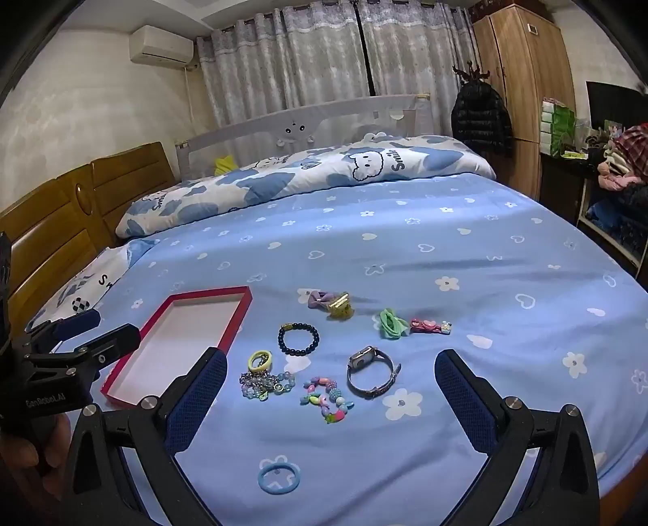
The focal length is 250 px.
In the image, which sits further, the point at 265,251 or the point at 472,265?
the point at 265,251

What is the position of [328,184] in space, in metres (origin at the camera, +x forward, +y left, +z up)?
(1.027, 0.000, 0.404)

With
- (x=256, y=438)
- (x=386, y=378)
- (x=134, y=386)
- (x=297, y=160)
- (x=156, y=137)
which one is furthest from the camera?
(x=156, y=137)

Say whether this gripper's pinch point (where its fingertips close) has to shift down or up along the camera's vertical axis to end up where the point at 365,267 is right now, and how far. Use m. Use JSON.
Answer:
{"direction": "up", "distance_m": 0.056}

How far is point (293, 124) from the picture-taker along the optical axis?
142.1cm

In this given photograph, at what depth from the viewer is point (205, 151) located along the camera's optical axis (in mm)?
1518

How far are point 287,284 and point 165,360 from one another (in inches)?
10.69

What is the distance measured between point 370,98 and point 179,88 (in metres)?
1.82

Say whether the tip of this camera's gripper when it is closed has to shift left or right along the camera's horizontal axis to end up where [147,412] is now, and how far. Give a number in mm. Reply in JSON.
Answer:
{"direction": "left", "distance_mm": 60}

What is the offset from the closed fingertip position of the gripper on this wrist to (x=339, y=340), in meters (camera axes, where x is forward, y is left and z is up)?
(0.206, -0.014, -0.050)

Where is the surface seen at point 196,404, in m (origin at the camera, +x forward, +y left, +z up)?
(0.075, 0.049, -0.048)

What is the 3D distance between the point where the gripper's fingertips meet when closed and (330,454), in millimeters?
147

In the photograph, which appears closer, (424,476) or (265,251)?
(424,476)

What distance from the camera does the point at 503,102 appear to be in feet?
4.21

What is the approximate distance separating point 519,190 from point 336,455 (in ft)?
7.63

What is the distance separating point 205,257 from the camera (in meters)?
0.67

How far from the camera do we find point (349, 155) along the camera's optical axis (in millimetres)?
1060

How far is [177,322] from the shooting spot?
17.03 inches

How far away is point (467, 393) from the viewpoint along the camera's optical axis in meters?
0.07

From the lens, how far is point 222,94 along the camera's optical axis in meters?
1.76

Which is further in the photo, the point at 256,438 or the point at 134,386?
the point at 134,386

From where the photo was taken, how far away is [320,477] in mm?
174

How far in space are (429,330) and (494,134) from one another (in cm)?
209.8

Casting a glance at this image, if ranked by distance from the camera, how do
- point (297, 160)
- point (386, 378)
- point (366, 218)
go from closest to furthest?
1. point (386, 378)
2. point (366, 218)
3. point (297, 160)

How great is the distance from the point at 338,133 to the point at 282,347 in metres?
1.55

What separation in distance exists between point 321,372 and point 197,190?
3.842 ft

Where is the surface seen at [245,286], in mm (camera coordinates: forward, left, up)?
(454, 156, -16)
